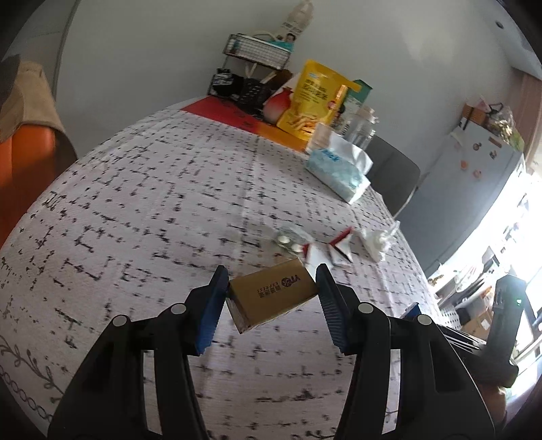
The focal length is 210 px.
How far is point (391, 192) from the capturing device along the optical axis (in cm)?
82.3

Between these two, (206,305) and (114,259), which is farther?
(114,259)

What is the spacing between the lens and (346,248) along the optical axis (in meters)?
0.28

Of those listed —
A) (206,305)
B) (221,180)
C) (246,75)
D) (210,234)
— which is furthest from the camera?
(246,75)

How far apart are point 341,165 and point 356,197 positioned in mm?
80

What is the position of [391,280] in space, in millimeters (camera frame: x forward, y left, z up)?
(290, -198, -103)

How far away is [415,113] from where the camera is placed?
0.87 meters

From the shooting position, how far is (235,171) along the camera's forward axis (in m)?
0.34

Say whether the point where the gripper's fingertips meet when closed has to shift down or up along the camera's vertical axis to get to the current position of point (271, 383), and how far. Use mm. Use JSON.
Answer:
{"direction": "down", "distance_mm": 94}

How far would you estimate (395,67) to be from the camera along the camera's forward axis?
0.72 metres

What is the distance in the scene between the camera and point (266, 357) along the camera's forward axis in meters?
0.14

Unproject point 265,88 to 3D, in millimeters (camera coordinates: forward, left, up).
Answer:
(692, 20, 496)

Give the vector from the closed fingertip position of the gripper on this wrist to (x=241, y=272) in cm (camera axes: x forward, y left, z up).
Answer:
(6.6, 2.8, -1.9)

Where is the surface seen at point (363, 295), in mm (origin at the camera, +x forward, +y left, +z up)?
(238, -122, -102)

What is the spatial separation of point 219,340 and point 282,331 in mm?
56

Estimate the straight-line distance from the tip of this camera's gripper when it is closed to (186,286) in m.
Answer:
0.08

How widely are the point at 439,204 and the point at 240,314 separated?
4.533 feet

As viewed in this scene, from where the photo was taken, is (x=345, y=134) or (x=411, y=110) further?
(x=411, y=110)

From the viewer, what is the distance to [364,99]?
797mm

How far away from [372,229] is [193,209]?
1.126 ft

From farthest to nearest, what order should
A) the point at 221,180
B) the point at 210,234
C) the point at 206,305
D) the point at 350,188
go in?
the point at 350,188, the point at 221,180, the point at 210,234, the point at 206,305

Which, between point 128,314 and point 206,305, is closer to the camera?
point 206,305

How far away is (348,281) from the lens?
24.8cm

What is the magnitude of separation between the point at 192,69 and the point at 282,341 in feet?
3.45

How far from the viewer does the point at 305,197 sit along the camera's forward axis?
367 millimetres

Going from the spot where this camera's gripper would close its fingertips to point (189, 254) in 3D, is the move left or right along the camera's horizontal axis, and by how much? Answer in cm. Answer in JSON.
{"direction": "left", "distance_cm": 7.6}

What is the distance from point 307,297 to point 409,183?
3.002 ft
